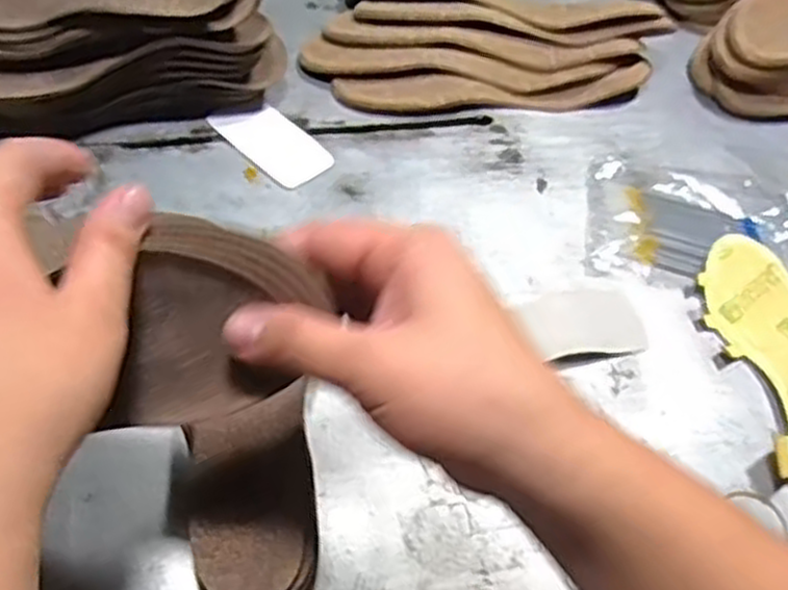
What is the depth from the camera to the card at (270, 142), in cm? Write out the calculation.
Edges: (212, 117), (296, 189)
True span parallel to the image plane ≈ 8.7 cm
Span in the image = sqrt((296 - 212)^2 + (189 - 117)^2) = 111 px
Focal length ≈ 810 px
Distance = focal length * true span / span in the image = 810 * 8.7 / 111 = 63.5 cm
